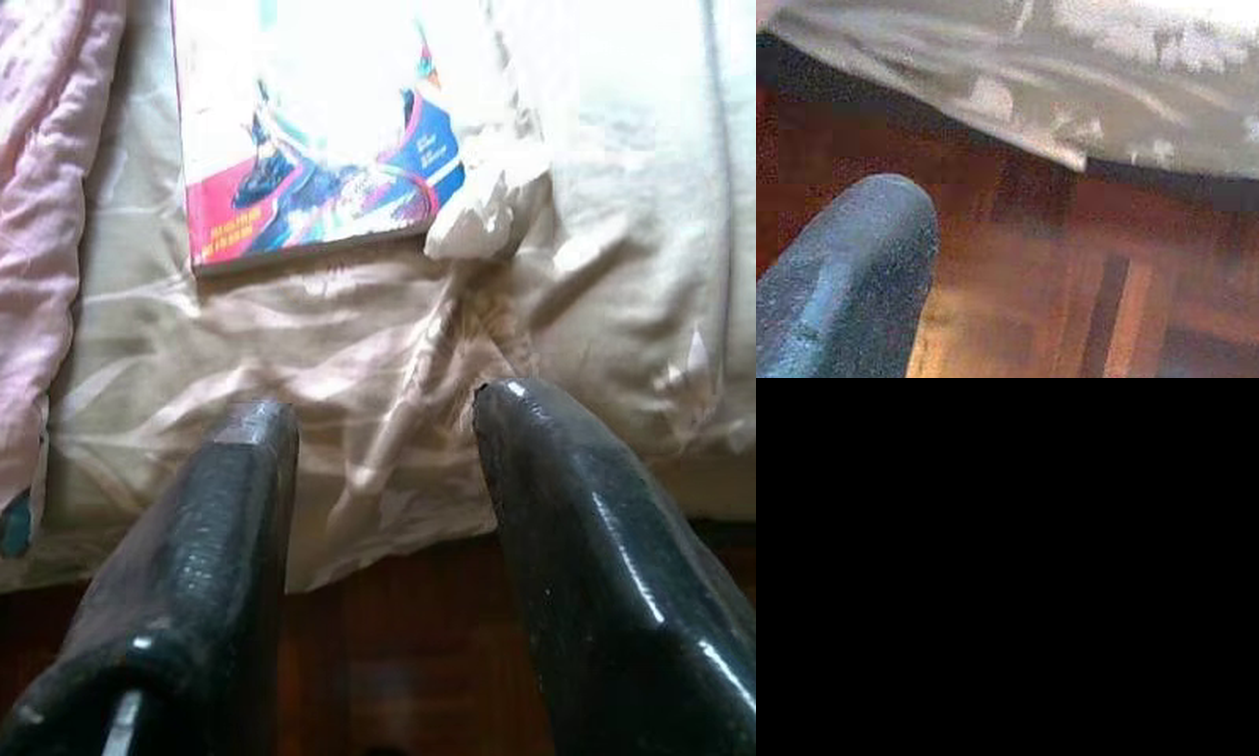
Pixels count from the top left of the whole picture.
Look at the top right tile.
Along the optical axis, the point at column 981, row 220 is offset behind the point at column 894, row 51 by 25.8 cm.
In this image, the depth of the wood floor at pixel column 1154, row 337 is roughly 67.5 cm.
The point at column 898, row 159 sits 74.0 cm from the camera.
